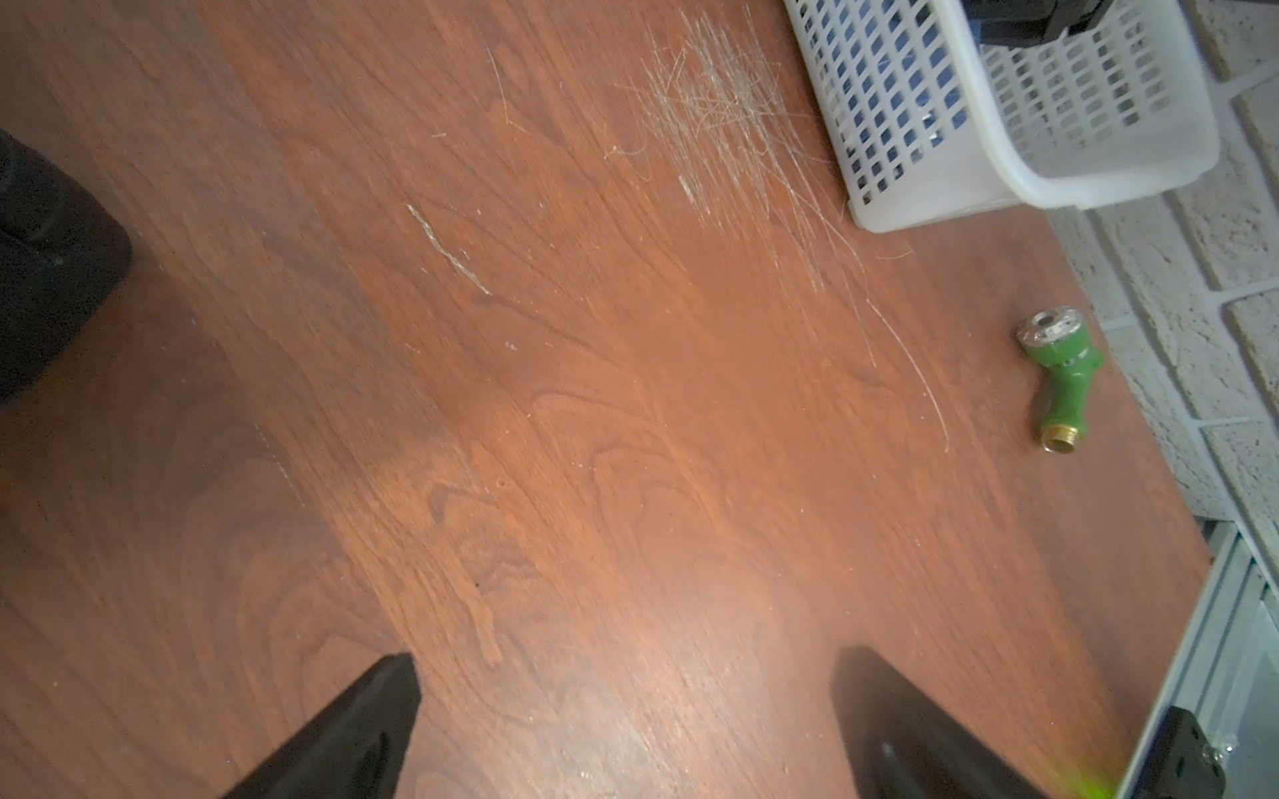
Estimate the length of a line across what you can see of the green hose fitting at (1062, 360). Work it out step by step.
Actual size ≈ 9.5 cm
Endpoints: (1051, 310), (1080, 439)
Size in pixels = sqrt((1080 - 1051)^2 + (439 - 310)^2) = 132 px
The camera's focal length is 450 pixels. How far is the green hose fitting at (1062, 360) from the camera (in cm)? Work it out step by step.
Depth = focal length * actual size / size in pixels = 450 * 9.5 / 132 = 32.4 cm
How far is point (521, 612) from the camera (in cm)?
20.3
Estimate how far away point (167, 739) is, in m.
0.157
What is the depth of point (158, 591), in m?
0.162
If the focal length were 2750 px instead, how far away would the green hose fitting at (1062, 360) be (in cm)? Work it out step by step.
Depth = focal length * actual size / size in pixels = 2750 * 9.5 / 132 = 197.9 cm
